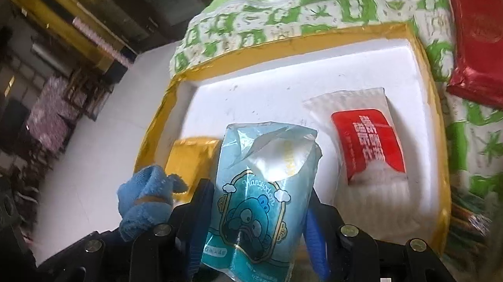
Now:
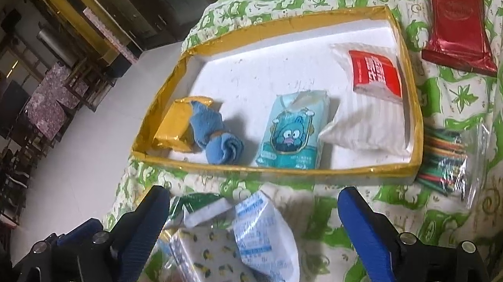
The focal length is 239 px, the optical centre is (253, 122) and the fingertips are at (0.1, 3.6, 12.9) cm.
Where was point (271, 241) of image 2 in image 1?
out of view
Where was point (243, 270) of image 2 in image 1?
out of view
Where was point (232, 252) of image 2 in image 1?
out of view
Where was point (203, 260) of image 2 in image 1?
out of view
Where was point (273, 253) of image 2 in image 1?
out of view
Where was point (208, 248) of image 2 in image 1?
out of view
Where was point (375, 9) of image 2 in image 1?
[394, 27]
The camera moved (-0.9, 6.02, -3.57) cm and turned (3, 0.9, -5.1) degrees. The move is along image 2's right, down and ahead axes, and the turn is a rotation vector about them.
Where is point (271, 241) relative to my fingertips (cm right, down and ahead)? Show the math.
In image 1: out of view, so can't triangulate
Depth by eye ≈ 14.7 cm
Right of the camera ≈ 1.2 cm
Down from the camera ≈ 8.1 cm
Offset = (right, down, depth) - fingertips = (1.2, 8.1, 14.7) - (0.1, 3.6, 12.9) = (1.1, 4.5, 1.8) cm
Between the fingers? no
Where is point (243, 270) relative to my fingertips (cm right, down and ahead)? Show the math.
In image 1: out of view, so can't triangulate
Depth by eye ≈ 15.4 cm
Right of the camera ≈ -0.7 cm
Down from the camera ≈ 11.1 cm
Offset = (right, down, depth) - fingertips = (-0.7, 11.1, 15.4) - (0.1, 3.6, 12.9) = (-0.8, 7.5, 2.5) cm
Between the fingers? no
